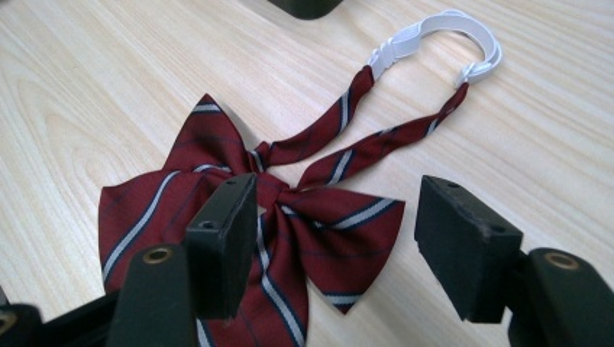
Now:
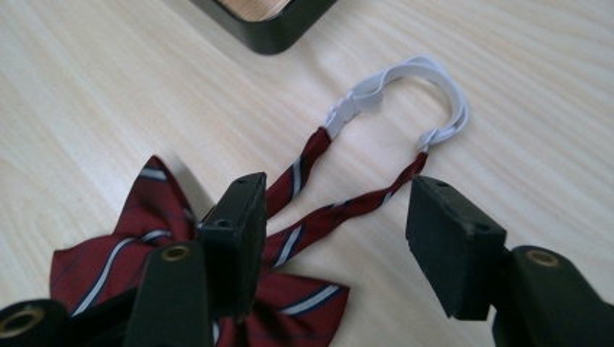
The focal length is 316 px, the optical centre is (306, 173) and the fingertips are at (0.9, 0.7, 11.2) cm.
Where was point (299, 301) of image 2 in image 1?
[355, 213]
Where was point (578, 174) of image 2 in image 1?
[613, 103]
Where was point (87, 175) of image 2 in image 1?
[136, 123]
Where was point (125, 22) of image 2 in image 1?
out of view
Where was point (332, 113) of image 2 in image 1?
[375, 56]
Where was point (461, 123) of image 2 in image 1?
[496, 60]
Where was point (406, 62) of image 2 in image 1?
[440, 14]
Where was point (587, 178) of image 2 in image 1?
out of view
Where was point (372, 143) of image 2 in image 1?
[412, 87]
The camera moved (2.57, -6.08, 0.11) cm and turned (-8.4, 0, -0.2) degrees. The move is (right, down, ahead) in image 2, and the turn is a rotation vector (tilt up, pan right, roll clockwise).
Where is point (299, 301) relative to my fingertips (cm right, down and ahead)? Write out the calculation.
Same point in image 1: (355, 213)
Lens distortion: small
Without the rotation = (355, 213) rotated by (8.4, 0, 0.2) degrees = (355, 167)
Disparity in y = 167 - 301 = -134 px
Pixels from centre = 167 - 173 = -6 px
Depth = (focal length * move down - pixels from centre * move ahead) / disparity = (316 * (-6.08) - (-6) * 0.11) / (-134) = (-1921.28 - (-0.66)) / (-134) = -1920.62 / (-134) = 14.3 cm
Right of the camera = (x - centre x) * depth / focal length = (299 - 306) * 14.3 / 316 = -0.3 cm
Down from the camera = (y - centre y) * depth / focal length = (301 - 173) * 14.3 / 316 = 5.8 cm
From the fingertips = (right, down, depth) - fingertips = (-0.3, 5.8, 14.3) - (0.9, 0.7, 11.2) = (-1.2, 5.1, 3.1) cm
Between the fingers? no
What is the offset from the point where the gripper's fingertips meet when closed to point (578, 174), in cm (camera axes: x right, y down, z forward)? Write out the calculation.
Same point in image 1: (613, 103)
Lens distortion: small
Without the rotation = (613, 103) rotated by (8.4, 0, 0.2) degrees = (627, 54)
Disparity in y = 54 - 174 = -120 px
Pixels from centre = 54 - 173 = -119 px
Depth = (focal length * move down - pixels from centre * move ahead) / disparity = (316 * (-6.08) - (-119) * 0.11) / (-120) = (-1921.28 - (-13.09)) / (-120) = -1908.19 / (-120) = 15.9 cm
Right of the camera = (x - centre x) * depth / focal length = (578 - 306) * 15.9 / 316 = 13.7 cm
Down from the camera = (y - centre y) * depth / focal length = (174 - 173) * 15.9 / 316 = 0.1 cm
From the fingertips = (right, down, depth) - fingertips = (13.7, 0.1, 15.9) - (0.9, 0.7, 11.2) = (12.8, -0.6, 4.7) cm
Between the fingers? no
